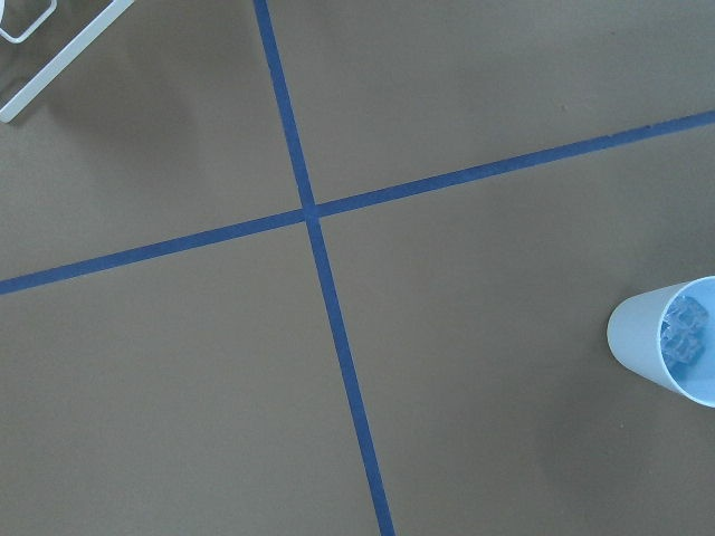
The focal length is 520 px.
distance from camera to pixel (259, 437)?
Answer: 37.7 cm.
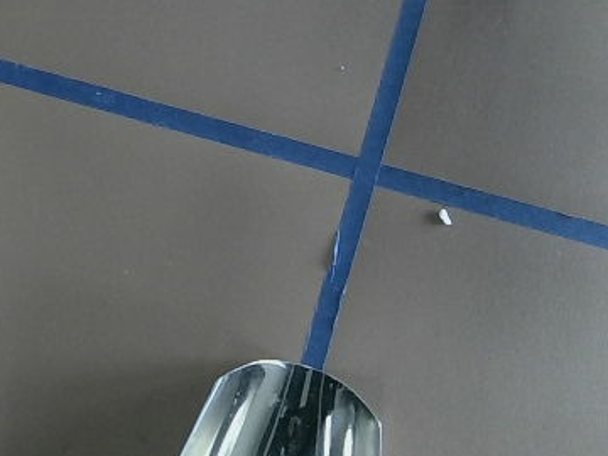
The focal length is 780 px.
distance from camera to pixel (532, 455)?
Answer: 33.5 cm.
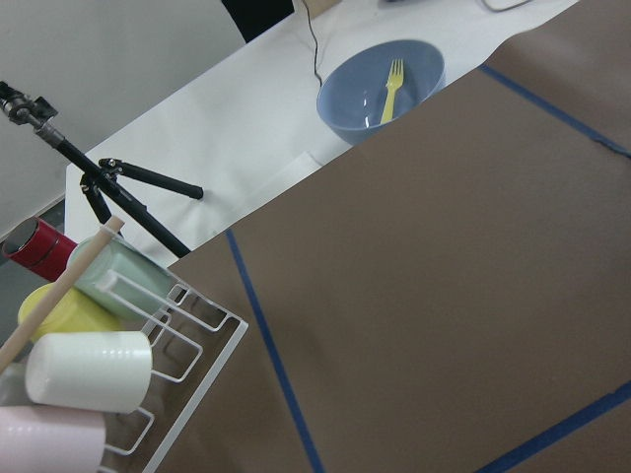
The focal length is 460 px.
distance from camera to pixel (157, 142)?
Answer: 104.3 cm.
